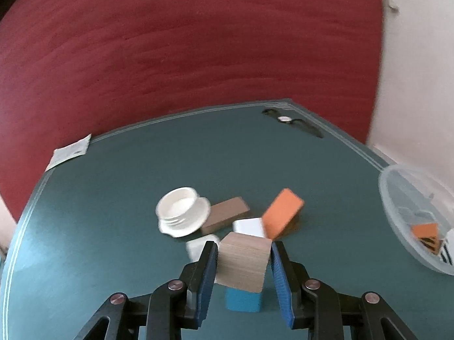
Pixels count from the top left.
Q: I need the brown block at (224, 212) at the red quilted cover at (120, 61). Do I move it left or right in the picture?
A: left
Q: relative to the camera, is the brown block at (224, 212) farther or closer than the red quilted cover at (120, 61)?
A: closer
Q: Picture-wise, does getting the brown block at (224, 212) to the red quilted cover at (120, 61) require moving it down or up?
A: up
